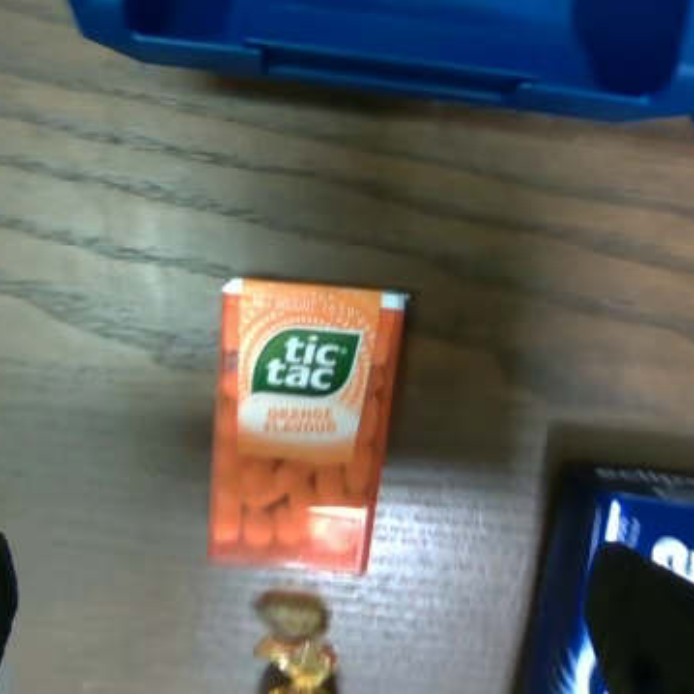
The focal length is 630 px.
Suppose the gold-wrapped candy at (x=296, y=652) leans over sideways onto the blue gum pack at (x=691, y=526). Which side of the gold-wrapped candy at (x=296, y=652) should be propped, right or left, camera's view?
Right
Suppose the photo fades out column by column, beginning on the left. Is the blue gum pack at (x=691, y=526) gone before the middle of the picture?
No
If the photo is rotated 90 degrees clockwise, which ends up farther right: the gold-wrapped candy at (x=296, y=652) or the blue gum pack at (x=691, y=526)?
The blue gum pack
